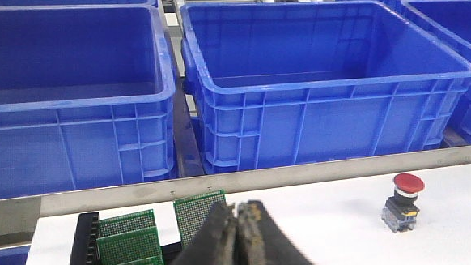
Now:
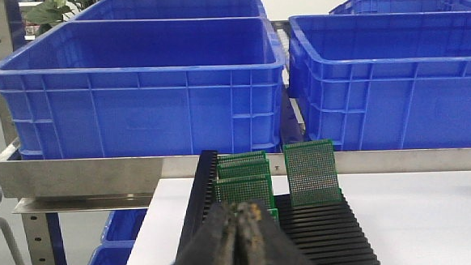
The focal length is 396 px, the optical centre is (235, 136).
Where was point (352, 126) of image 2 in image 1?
[247, 146]
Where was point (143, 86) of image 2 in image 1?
[2, 125]
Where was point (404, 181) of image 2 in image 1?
[297, 199]
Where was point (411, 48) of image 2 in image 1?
[306, 38]
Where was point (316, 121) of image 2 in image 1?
[211, 142]
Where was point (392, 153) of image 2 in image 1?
[287, 169]
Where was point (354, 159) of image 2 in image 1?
[251, 177]
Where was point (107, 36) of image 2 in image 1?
out of view
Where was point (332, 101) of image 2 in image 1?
[226, 125]
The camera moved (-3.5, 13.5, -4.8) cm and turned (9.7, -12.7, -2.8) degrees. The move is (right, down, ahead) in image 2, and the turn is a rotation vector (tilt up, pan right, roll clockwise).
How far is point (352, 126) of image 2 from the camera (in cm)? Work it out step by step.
In image 1: (247, 146)
Lens distortion: small
Corrected for the turn = (247, 146) rotated by (-9.7, 12.7, 2.8) degrees = (336, 219)
Parallax in y = 219 - 126 = 93 px
Pixels from centre = 219 - 136 = 83 px
Depth = (focal length * move down - pixels from centre * move ahead) / parallax = (396 * 13.5 - 83 * (-4.8)) / 93 = (5346 - (-398.4)) / 93 = 5744.4 / 93 = 61.8 cm
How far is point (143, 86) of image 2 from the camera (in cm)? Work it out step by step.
In image 1: (2, 125)
Lens distortion: small
Corrected for the turn = (2, 125) rotated by (-9.7, 12.7, 2.8) degrees = (106, 182)
Parallax in y = 182 - 86 = 96 px
Pixels from centre = 182 - 136 = 46 px
Depth = (focal length * move down - pixels from centre * move ahead) / parallax = (396 * 13.5 - 46 * (-4.8)) / 96 = (5346 - (-220.8)) / 96 = 5566.8 / 96 = 58.0 cm
